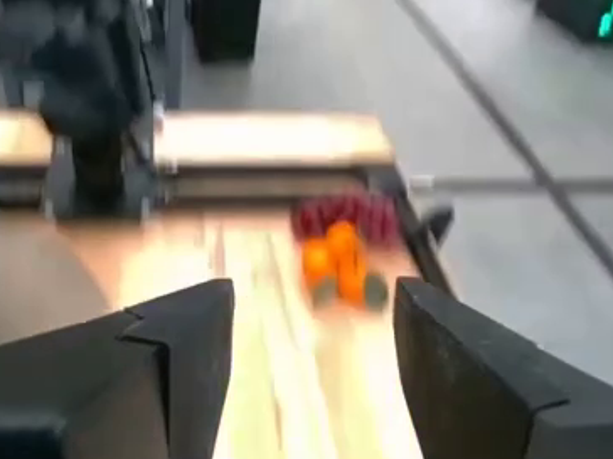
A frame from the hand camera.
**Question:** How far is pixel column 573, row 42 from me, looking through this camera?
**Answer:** 307.6 cm

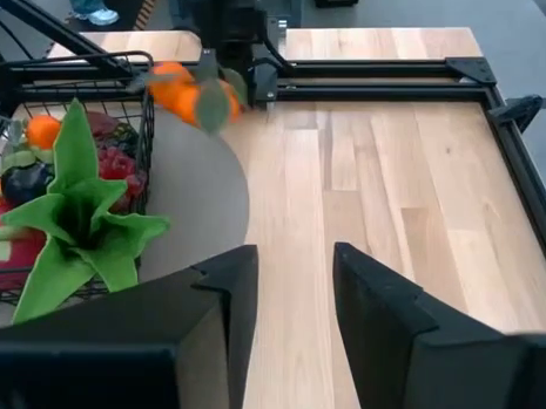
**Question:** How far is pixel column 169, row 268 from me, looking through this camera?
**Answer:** 42.0 cm

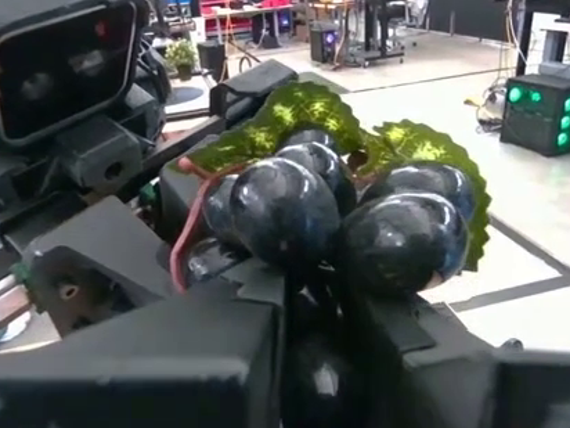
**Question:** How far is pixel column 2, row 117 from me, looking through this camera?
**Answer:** 12.6 cm

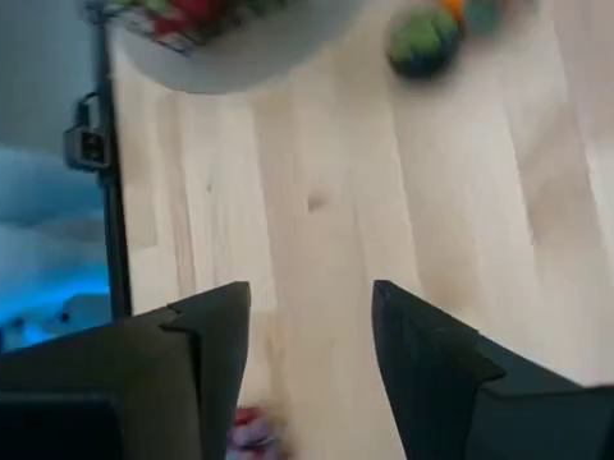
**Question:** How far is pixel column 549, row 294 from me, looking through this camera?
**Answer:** 35.4 cm

